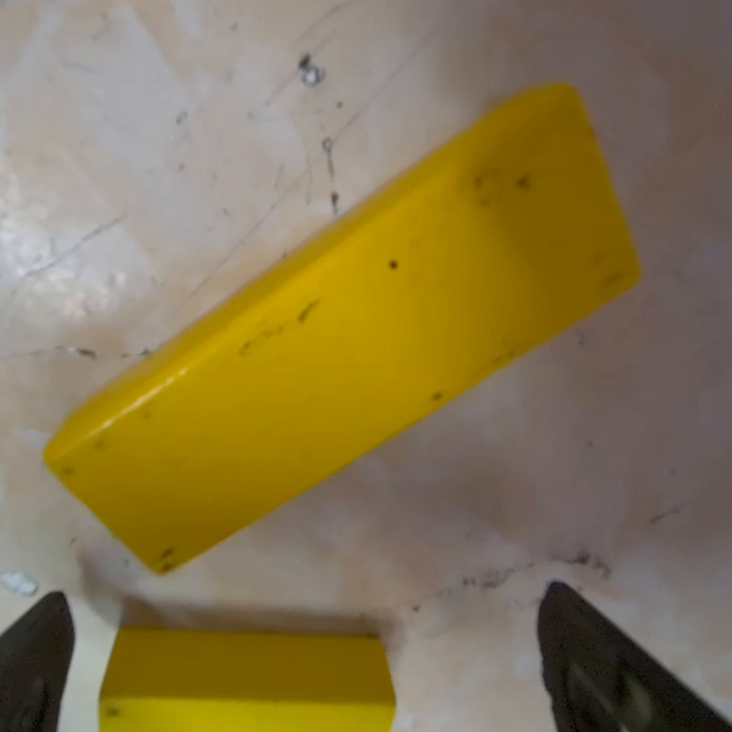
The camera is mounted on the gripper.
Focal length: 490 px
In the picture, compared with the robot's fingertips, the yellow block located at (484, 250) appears higher.
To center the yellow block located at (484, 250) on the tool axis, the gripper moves 2.6 cm right and 6.9 cm up.
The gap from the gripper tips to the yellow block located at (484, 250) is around 7.4 cm.
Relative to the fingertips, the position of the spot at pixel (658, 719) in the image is lower.
